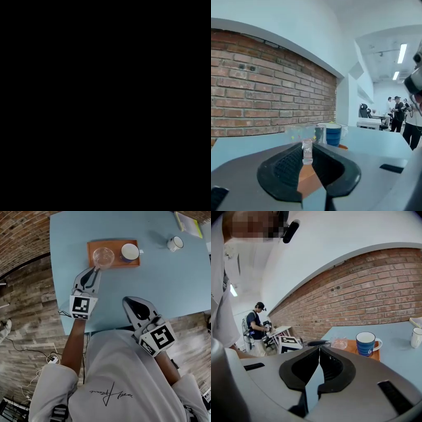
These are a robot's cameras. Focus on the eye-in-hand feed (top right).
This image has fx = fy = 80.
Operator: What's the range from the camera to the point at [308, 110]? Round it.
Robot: Around 75 cm.
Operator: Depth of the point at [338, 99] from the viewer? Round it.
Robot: Around 113 cm.
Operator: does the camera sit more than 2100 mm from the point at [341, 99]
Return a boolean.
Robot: False
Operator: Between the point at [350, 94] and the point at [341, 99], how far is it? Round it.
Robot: Around 14 cm.
